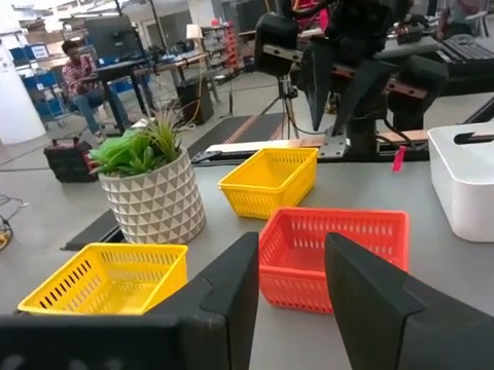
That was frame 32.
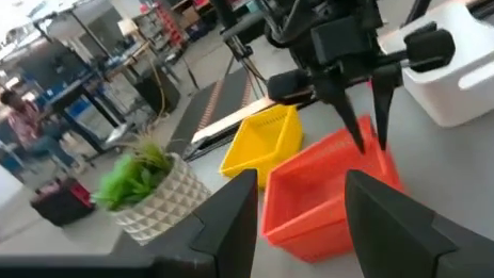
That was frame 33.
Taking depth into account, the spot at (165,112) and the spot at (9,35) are 228.6 cm apart.
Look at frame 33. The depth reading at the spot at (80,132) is 381.4 cm.
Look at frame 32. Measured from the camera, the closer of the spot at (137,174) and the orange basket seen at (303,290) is the orange basket seen at (303,290).
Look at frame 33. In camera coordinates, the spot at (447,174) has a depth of 37.6 cm.
